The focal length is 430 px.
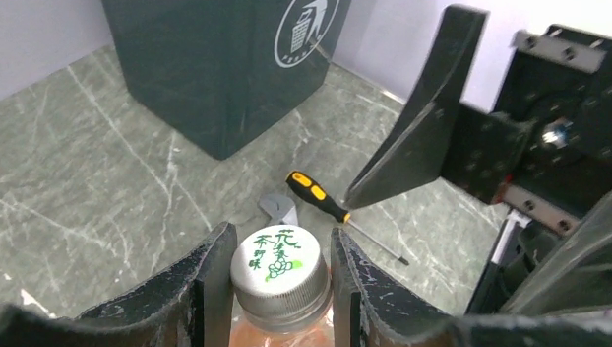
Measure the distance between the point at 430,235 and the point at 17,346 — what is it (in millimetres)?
599

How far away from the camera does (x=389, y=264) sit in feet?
1.824

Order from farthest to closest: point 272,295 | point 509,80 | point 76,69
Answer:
point 76,69 → point 509,80 → point 272,295

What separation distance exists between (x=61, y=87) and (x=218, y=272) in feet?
2.199

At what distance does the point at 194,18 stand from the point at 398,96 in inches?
19.50

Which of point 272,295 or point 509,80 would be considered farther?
point 509,80

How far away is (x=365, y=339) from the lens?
0.068 metres

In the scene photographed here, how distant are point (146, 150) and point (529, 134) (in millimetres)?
516

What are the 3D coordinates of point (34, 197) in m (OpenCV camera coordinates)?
(-0.343, 0.031, 0.531)

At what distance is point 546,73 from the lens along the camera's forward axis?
21.6 cm

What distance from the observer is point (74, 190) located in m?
0.547

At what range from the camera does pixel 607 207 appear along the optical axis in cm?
16.1

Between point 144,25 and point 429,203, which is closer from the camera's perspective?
point 144,25

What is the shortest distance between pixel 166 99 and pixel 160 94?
0.035 feet

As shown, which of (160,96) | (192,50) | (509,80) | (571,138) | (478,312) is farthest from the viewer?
(160,96)

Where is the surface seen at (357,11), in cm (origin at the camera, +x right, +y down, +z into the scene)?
(9.3, -29.0, 76.9)

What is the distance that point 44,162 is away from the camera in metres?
0.566

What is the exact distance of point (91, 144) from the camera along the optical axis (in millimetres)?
597

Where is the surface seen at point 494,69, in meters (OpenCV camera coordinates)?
(0.308, -0.169, 0.695)

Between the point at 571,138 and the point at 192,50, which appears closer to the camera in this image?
the point at 571,138

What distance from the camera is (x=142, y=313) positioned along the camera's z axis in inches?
2.84

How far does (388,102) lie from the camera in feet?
2.497

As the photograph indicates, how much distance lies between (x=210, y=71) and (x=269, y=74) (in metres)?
0.081
